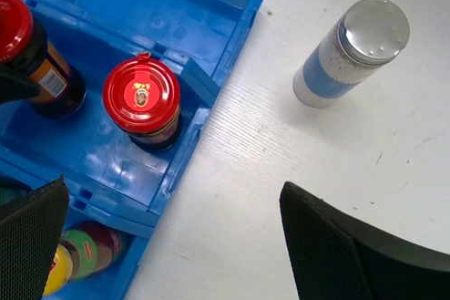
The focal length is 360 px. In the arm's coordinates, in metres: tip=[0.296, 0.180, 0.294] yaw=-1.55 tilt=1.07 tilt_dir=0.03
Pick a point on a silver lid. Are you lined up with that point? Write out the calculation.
Silver lid: pixel (374, 29)
Spot straight below the gripper: (186, 206)
Gap right in the image ≈ 0.162 m
Gap up in the image ≈ 0.145 m
Image right, in the arm's axes = (cos(yaw), sin(yaw)) = (cos(-1.55), sin(-1.55)) = (0.021, -1.000)
Image up, in the arm's axes = (-sin(yaw), cos(yaw)) = (1.000, 0.021)
Move = gap right × image right + gap up × image up = 0.162 × (0.021, -1.000) + 0.145 × (1.000, 0.021) = (0.148, -0.159) m
Goal = tip + move = (0.296, 0.180) + (0.148, -0.159) = (0.444, 0.021) m
Length of the move = √(0.148² + (-0.159)²) = 0.217 m
Lined up (within 0.02 m)? 0.217 ≥ 0.02, so no
